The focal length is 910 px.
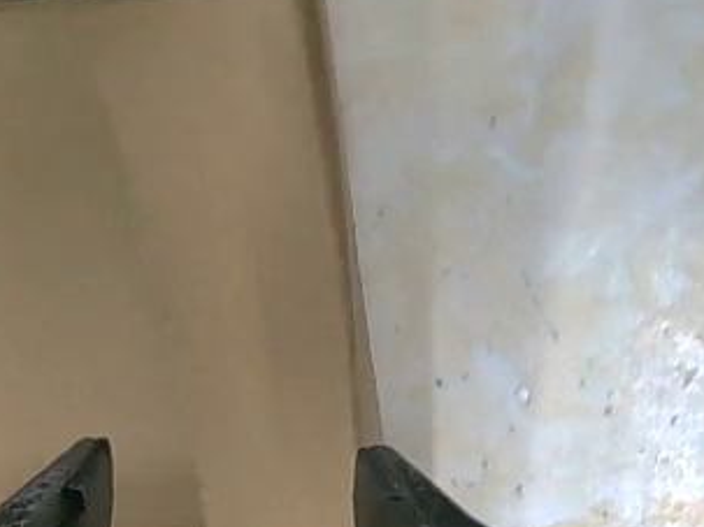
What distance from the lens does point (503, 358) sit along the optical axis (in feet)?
0.96

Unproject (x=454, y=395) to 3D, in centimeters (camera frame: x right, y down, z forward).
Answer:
(3.2, 4.3, 29.4)

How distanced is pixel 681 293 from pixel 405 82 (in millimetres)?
105

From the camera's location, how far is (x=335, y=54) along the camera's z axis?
0.29 metres

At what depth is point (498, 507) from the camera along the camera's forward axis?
0.29 metres

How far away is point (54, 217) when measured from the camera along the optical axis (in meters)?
0.27

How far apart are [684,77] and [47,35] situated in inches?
7.18

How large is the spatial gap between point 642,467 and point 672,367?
0.03 m

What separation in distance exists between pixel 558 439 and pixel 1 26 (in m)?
0.21

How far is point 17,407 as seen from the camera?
0.29m

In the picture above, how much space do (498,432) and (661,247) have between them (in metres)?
0.07

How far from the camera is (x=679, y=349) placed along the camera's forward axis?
286 mm

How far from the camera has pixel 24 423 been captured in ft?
0.97

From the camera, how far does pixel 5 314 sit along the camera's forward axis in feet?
0.93

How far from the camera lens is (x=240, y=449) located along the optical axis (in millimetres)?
240

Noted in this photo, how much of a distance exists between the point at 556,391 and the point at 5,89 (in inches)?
7.43

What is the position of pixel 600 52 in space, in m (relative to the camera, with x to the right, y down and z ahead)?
(0.072, -0.061, 0.283)

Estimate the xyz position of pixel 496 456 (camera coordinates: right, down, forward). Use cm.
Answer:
(4.6, 6.2, 29.4)
